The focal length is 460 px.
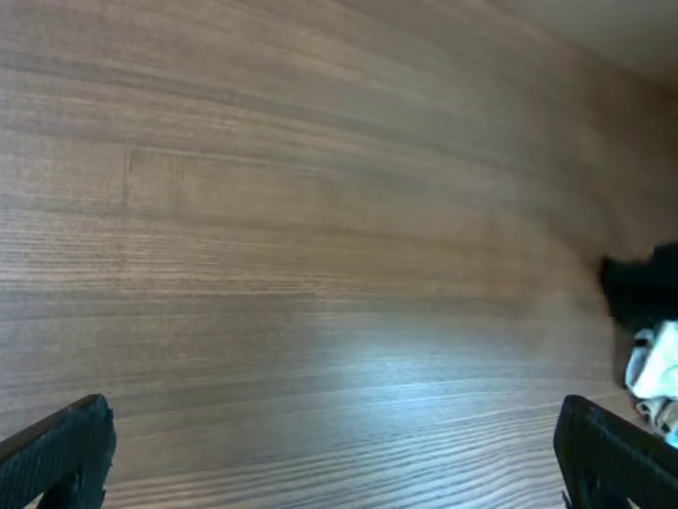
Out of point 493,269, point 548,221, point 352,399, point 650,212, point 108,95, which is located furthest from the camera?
point 650,212

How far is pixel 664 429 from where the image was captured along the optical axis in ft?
1.986

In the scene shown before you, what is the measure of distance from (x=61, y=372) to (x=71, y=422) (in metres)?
0.238

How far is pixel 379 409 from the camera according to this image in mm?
395

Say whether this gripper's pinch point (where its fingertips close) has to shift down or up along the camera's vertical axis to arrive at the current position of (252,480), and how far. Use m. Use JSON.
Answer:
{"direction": "down", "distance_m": 0.129}

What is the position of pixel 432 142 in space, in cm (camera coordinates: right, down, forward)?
(10.0, -12.0, 48.9)

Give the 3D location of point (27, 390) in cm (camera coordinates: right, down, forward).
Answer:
(-18.5, 8.1, 26.9)

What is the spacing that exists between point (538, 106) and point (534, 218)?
163 mm

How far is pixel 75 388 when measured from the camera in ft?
0.925

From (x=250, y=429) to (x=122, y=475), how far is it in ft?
0.287

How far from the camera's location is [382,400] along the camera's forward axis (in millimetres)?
398

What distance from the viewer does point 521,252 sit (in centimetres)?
53.6

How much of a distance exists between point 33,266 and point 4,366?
0.061 metres

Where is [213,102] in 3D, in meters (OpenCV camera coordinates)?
(-0.100, -0.121, 0.365)

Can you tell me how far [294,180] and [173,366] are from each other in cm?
17.7

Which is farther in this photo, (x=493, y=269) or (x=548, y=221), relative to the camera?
(x=548, y=221)

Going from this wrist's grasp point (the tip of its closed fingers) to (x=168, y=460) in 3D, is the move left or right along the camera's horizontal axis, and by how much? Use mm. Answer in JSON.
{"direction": "left", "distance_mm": 112}

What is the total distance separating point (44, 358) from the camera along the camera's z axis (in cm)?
27.6

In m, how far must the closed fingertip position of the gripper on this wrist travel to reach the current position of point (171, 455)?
0.257

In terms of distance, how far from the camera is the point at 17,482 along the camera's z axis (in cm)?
6.8

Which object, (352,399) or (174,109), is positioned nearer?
(174,109)

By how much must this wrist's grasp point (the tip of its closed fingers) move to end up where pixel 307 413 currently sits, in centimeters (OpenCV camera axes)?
(-2.4, 9.1, 26.4)

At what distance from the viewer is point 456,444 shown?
43.4 cm

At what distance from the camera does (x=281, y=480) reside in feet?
1.116

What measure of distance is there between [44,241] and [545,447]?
0.514 m

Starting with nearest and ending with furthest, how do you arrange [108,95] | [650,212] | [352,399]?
[108,95]
[352,399]
[650,212]

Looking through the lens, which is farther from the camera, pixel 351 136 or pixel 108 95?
pixel 351 136
